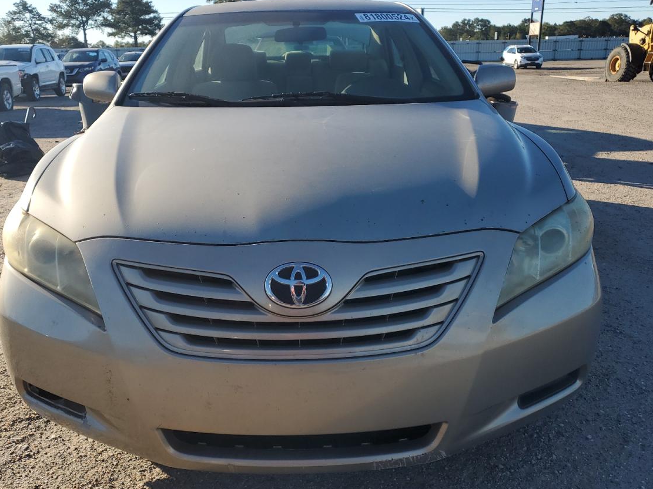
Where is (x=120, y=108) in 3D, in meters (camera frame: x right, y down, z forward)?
(-0.92, -0.61, 2.71)

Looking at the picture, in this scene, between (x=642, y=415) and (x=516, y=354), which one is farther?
(x=642, y=415)

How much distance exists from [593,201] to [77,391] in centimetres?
493

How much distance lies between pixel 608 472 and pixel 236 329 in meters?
1.39

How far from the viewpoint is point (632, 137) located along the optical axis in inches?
350

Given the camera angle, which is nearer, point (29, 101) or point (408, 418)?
point (408, 418)

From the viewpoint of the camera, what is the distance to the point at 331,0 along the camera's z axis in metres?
3.53

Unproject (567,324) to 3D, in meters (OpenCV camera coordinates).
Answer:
(0.69, 0.23, 1.79)

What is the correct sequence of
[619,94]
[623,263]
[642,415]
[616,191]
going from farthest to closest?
1. [619,94]
2. [616,191]
3. [623,263]
4. [642,415]

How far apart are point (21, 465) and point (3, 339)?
57cm

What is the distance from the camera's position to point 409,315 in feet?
5.36

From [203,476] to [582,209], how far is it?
1.56 m

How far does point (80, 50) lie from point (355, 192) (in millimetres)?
24518

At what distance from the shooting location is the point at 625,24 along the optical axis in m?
74.1

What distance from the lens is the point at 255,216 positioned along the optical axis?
1.74m

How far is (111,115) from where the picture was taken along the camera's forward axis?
263cm

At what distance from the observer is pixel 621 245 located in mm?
4364

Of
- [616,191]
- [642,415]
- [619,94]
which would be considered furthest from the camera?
[619,94]

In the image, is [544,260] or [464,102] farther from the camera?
[464,102]

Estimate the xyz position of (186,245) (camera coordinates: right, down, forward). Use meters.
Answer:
(-0.38, 0.00, 1.67)

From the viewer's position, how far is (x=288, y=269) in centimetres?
161

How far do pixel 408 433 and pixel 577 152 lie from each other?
687 centimetres

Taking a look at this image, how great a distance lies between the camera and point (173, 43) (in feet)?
10.4
